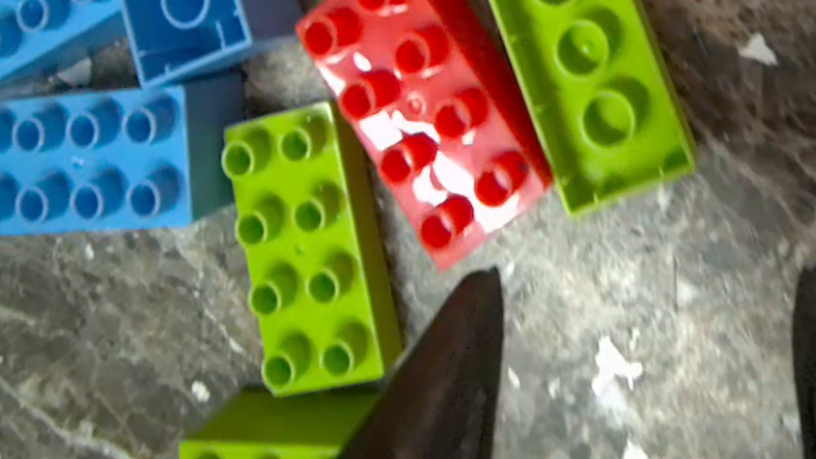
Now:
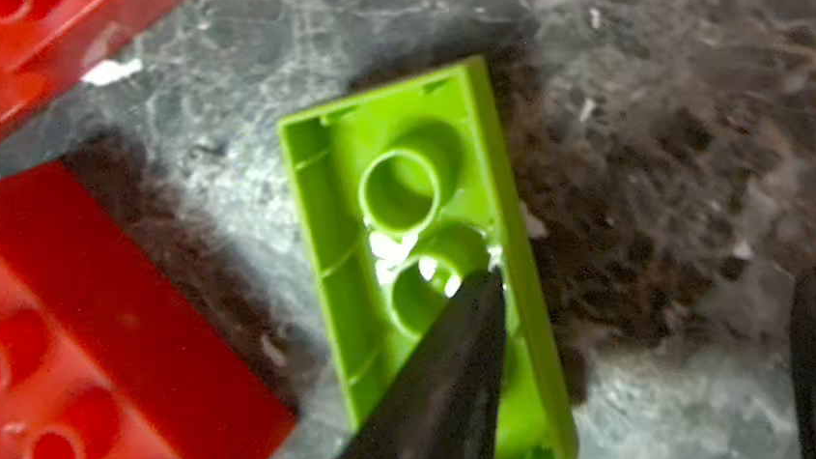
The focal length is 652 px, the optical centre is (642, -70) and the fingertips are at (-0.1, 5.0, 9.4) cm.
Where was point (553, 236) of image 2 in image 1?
[781, 65]
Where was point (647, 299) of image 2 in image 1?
out of view
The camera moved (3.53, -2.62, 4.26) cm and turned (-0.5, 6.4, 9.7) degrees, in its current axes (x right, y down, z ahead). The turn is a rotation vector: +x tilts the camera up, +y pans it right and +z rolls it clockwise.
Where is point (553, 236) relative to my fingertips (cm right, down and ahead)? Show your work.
Same point in image 1: (781, 65)
Lens distortion: small
Without the rotation = (781, 65) rotated by (0.5, -6.4, -9.7) degrees = (726, 38)
Parallax in y = 38 − 236 = -198 px
Pixels from centre = 38 − (-70) = 108 px
Depth = (focal length × move down − pixels from centre × move ahead) / parallax = (652 × (-2.62) − 108 × 4.26) / (-198) = (-1708.24 − 460.08) / (-198) = -2168.32 / (-198) = 11.0 cm
Right of the camera ≈ -1.5 cm
Down from the camera ≈ 4.8 cm
Offset = (right, down, depth) − fingertips = (-1.5, 4.8, 11.0) − (-0.1, 5.0, 9.4) = (-1.4, -0.2, 1.6) cm
Between the fingers? no
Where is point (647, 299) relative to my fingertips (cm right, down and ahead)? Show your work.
Same point in image 1: out of view, so can't triangulate
Estimated depth ≈ 11.3 cm
Right of the camera ≈ 0.1 cm
Down from the camera ≈ 6.0 cm
Offset = (right, down, depth) − fingertips = (0.1, 6.0, 11.3) − (-0.1, 5.0, 9.4) = (0.2, 1.0, 1.9) cm
Between the fingers? maybe
